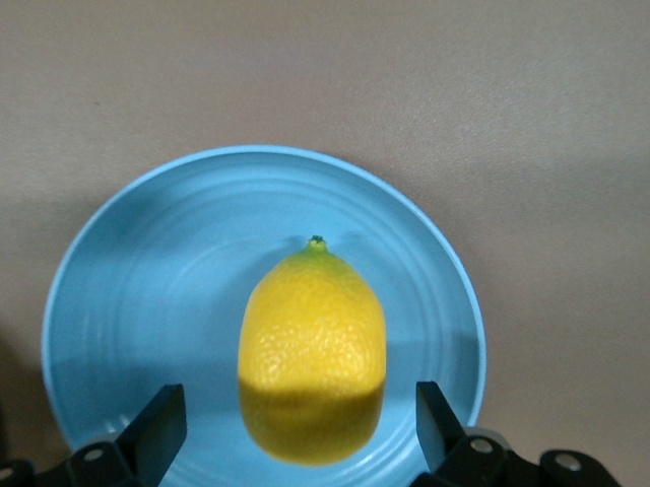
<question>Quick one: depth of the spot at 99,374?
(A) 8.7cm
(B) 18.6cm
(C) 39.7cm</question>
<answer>B</answer>
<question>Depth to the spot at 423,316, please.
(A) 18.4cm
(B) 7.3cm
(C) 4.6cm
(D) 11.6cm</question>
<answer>A</answer>
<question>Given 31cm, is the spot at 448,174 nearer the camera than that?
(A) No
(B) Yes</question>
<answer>B</answer>
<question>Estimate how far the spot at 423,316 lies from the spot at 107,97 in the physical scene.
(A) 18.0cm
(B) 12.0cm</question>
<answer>A</answer>
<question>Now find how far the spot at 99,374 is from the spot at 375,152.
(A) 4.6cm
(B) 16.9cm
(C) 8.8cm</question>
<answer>B</answer>
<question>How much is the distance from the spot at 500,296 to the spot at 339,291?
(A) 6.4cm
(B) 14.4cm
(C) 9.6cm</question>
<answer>C</answer>
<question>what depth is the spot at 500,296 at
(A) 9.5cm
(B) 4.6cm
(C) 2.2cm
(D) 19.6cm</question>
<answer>D</answer>
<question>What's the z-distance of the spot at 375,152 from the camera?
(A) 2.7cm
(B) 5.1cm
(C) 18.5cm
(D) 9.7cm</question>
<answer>C</answer>
